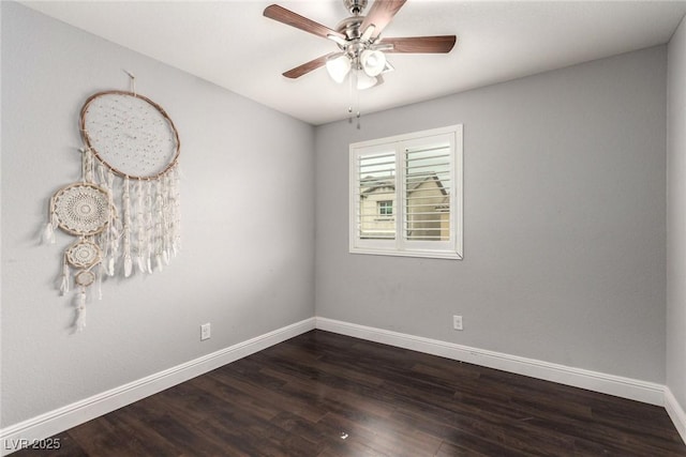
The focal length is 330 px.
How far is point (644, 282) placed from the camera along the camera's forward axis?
86.8 inches

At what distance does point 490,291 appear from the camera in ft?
9.09

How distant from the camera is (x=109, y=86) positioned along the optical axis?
212cm

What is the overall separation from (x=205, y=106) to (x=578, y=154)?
292 cm

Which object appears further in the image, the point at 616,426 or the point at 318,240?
the point at 318,240

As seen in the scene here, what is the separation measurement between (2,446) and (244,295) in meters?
1.67

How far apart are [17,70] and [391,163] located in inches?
107

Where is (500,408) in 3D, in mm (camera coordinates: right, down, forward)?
(1027, 1178, 2137)

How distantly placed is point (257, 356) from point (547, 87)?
130 inches

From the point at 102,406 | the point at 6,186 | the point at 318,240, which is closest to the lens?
the point at 6,186

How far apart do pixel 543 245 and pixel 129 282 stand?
304 cm

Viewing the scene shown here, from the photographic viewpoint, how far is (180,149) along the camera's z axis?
251 cm

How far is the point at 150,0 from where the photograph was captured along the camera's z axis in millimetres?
1756

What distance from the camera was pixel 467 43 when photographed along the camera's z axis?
212 cm

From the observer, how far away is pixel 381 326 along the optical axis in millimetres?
3365

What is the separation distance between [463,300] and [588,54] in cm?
205

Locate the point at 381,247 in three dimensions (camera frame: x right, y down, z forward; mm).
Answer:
(393, 199, 3377)

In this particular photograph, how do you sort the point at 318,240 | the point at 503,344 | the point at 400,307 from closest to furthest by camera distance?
the point at 503,344 < the point at 400,307 < the point at 318,240

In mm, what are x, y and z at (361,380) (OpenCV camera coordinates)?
(146, 1188, 2551)

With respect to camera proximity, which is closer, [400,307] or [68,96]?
[68,96]

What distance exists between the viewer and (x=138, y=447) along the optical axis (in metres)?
1.78

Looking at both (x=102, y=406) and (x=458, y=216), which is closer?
(x=102, y=406)

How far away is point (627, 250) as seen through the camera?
2.25 meters
